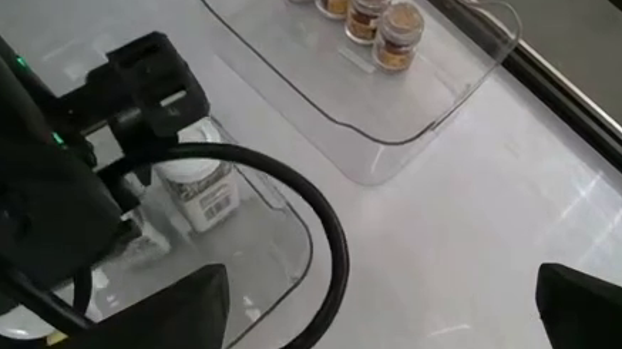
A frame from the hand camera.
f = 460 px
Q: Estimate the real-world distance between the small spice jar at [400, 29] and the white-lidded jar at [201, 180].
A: 22 centimeters
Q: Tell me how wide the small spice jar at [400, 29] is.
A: 4 centimeters
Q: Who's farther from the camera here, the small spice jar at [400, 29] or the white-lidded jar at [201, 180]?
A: The small spice jar
